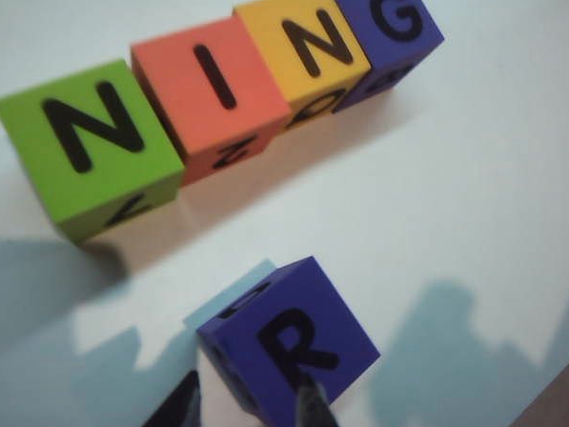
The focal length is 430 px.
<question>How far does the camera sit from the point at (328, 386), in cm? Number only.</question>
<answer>16.9</answer>
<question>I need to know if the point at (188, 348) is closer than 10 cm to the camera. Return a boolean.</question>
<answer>False</answer>
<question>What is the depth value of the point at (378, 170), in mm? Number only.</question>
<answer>260</answer>
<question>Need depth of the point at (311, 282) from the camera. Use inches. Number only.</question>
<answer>6.9</answer>
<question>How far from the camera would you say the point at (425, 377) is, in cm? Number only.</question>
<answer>23.8</answer>
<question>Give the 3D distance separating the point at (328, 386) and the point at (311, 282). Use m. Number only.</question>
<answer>0.041</answer>
